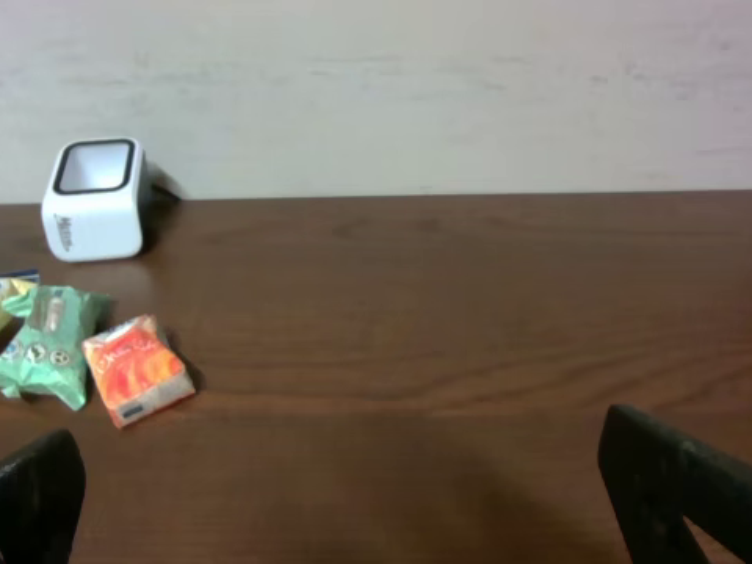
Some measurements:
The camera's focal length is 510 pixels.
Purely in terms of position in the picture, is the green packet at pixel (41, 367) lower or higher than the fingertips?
The green packet at pixel (41, 367) is higher in the picture.

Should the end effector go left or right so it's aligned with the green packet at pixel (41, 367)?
Left for the green packet at pixel (41, 367).

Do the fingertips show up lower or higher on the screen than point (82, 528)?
The fingertips are higher in the photo.

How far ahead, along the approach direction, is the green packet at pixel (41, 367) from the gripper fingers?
About 7.8 inches along the axis.

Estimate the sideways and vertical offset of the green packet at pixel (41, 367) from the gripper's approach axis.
You'd move 7.3 inches left and 4.5 inches down.

